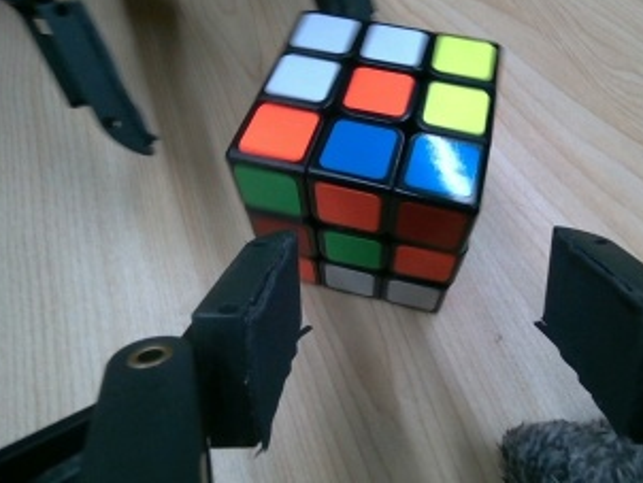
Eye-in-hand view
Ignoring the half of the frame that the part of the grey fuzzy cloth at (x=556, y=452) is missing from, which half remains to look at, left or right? right
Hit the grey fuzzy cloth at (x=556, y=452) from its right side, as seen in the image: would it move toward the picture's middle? yes
